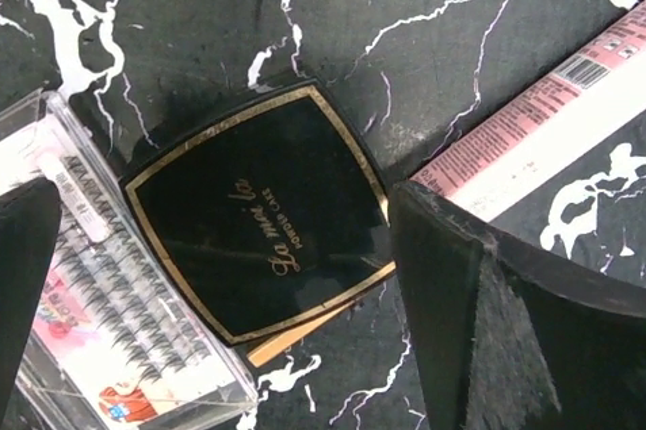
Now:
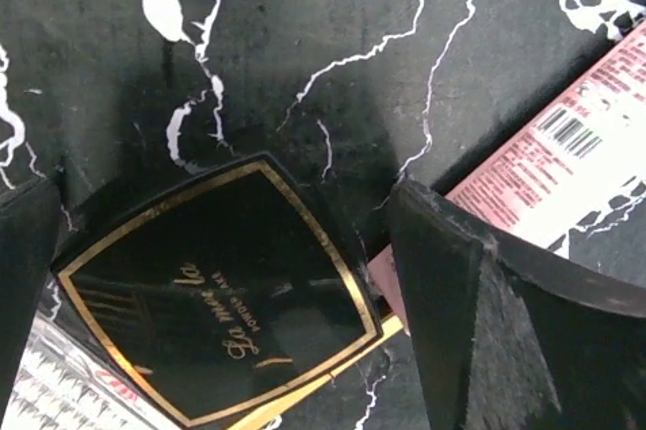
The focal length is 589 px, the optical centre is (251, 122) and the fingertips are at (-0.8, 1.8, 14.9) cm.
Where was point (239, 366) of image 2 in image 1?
[281, 283]
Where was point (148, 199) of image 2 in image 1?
[212, 119]
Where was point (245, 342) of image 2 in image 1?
[288, 259]
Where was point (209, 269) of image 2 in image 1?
[260, 186]
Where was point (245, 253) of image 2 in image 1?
[293, 172]
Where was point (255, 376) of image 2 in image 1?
[295, 294]
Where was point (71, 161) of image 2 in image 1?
[160, 93]
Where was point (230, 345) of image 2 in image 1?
[275, 261]
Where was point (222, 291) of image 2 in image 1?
[271, 207]
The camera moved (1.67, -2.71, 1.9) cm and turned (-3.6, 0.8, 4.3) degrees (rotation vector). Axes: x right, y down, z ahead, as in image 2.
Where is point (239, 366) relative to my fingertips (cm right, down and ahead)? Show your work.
In image 1: (281, 283)
Lens distortion: small
With the camera's turn undone = (281, 283) rotated by (3.6, -0.8, -4.3) degrees = (283, 241)
Parallax in y = 241 − 366 = -125 px
Pixels from centre = 241 − 122 = 119 px
Depth = (focal length × move down − pixels from centre × move ahead) ÷ parallax = (589 × (-2.71) − 119 × 1.9) ÷ (-125) = (-1596.19 − 226.1) ÷ (-125) = -1822.29 ÷ (-125) = 14.6 cm
Right of the camera = (x − centre x) × depth ÷ focal length = (239 − 251) × 14.6 ÷ 589 = -0.3 cm
Down from the camera = (y − centre y) × depth ÷ focal length = (366 − 122) × 14.6 ÷ 589 = 6.0 cm
From the fingertips = (right, down, depth) − fingertips = (-0.3, 6.0, 14.6) − (-0.8, 1.8, 14.9) = (0.5, 4.2, -0.3) cm
Between the fingers? no
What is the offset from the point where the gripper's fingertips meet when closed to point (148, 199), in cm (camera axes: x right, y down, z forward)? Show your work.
In image 1: (212, 119)
Lens distortion: small
With the camera's turn undone = (212, 119) rotated by (3.6, -0.8, -4.3) degrees = (202, 85)
Parallax in y = 85 − 199 = -114 px
Pixels from centre = 85 − 122 = -37 px
Depth = (focal length × move down − pixels from centre × move ahead) ÷ parallax = (589 × (-2.71) − (-37) × 1.9) ÷ (-114) = (-1596.19 − (-70.3)) ÷ (-114) = -1525.89 ÷ (-114) = 13.4 cm
Right of the camera = (x − centre x) × depth ÷ focal length = (148 − 251) × 13.4 ÷ 589 = -2.3 cm
Down from the camera = (y − centre y) × depth ÷ focal length = (199 − 122) × 13.4 ÷ 589 = 1.8 cm
From the fingertips = (right, down, depth) − fingertips = (-2.3, 1.8, 13.4) − (-0.8, 1.8, 14.9) = (-1.5, 0.0, -1.5) cm
Between the fingers? maybe
